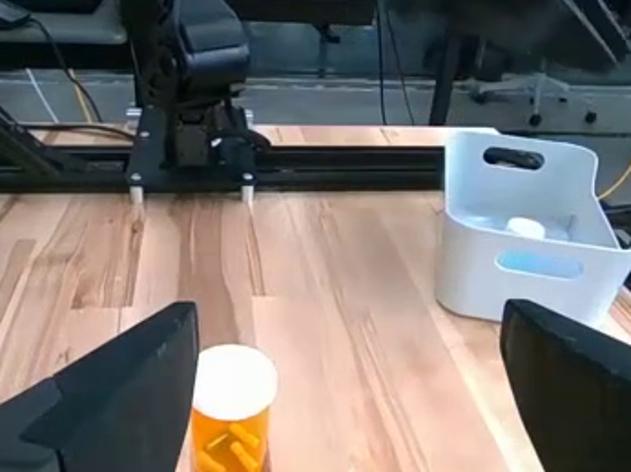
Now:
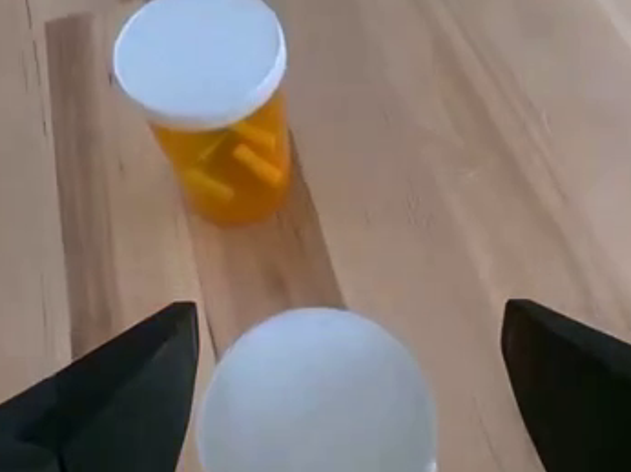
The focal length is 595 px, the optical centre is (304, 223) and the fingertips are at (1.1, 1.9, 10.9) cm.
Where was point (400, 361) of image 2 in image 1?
out of view
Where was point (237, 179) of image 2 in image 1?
[229, 463]
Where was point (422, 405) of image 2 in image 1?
out of view
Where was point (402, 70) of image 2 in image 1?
[344, 416]
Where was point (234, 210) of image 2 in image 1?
out of view
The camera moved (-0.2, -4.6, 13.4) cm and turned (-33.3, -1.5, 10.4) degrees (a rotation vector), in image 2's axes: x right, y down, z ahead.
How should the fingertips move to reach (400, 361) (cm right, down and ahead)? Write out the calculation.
Same point in image 1: out of view, so can't triangulate
Depth ≈ 11.3 cm
Right of the camera = (x - centre x) · depth / focal length = (400 - 304) · 11.3 / 595 = 1.8 cm
Down from the camera = (y - centre y) · depth / focal length = (361 - 223) · 11.3 / 595 = 2.6 cm
From the fingertips = (right, down, depth) - fingertips = (1.8, 2.6, 11.3) - (1.1, 1.9, 10.9) = (0.7, 0.7, 0.4) cm
Between the fingers? yes
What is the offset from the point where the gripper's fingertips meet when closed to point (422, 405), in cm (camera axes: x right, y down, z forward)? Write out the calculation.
Same point in image 1: out of view, so can't triangulate
Depth ≈ 10.9 cm
Right of the camera = (x - centre x) · depth / focal length = (422 - 304) · 10.9 / 595 = 2.2 cm
Down from the camera = (y - centre y) · depth / focal length = (405 - 223) · 10.9 / 595 = 3.3 cm
From the fingertips = (right, down, depth) - fingertips = (2.2, 3.3, 10.9) - (1.1, 1.9, 10.9) = (1.1, 1.4, 0.0) cm
Between the fingers? maybe
